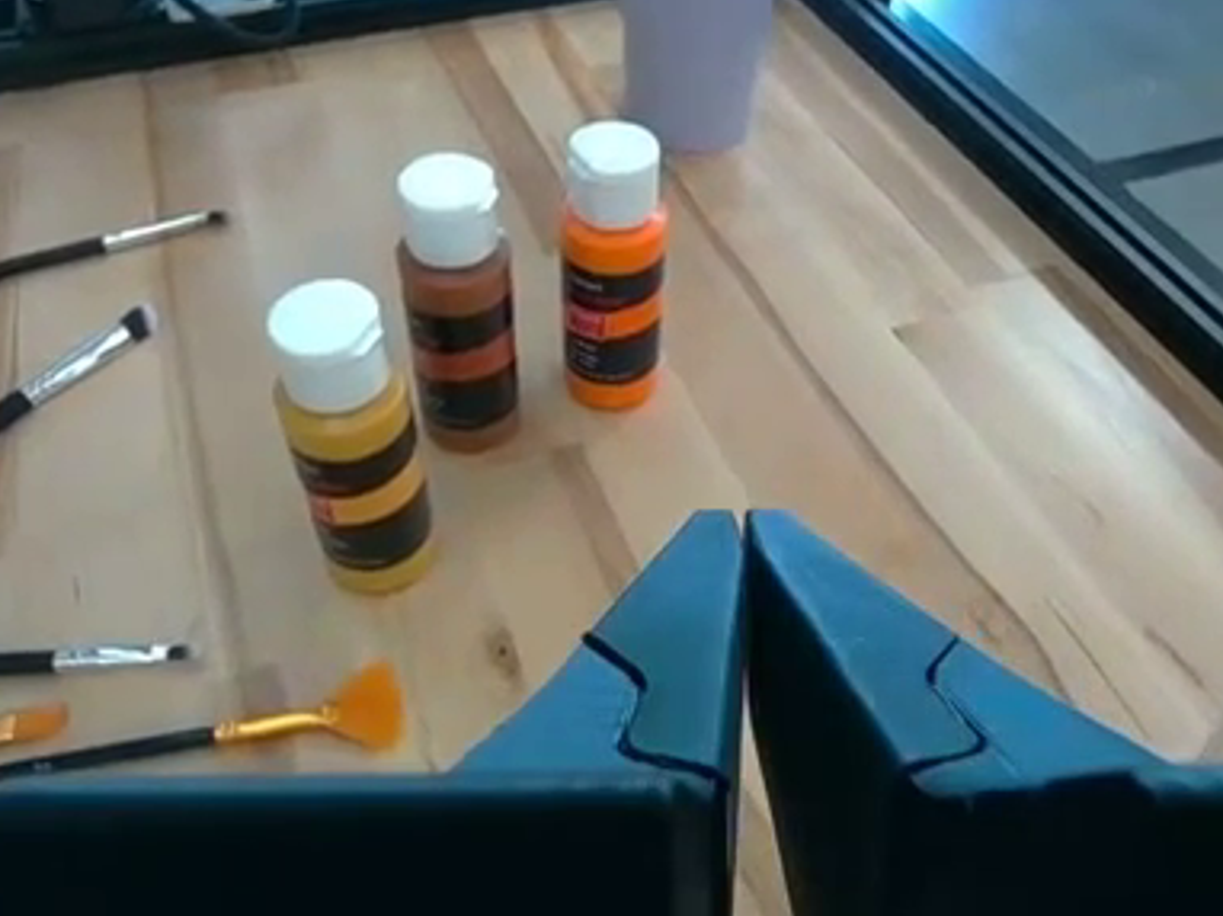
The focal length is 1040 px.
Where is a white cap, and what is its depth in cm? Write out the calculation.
Location: (446, 180)
Opposite edges: (448, 155), (448, 267)
Apparent size = 267 − 155 = 112 px
True size ≈ 3.2 cm
Distance = focal length × true size ÷ apparent size = 1040 × 3.2 ÷ 112 = 29.7 cm
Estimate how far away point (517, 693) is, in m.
0.291
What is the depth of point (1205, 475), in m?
0.358
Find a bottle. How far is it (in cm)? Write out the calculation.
Location: (344, 408)
Opposite edges: (291, 456), (410, 417)
Apparent size = √((410 − 291)² + (456 − 417)²) = 125 px
True size ≈ 3.1 cm
Distance = focal length × true size ÷ apparent size = 1040 × 3.1 ÷ 125 = 25.8 cm
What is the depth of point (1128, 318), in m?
0.414
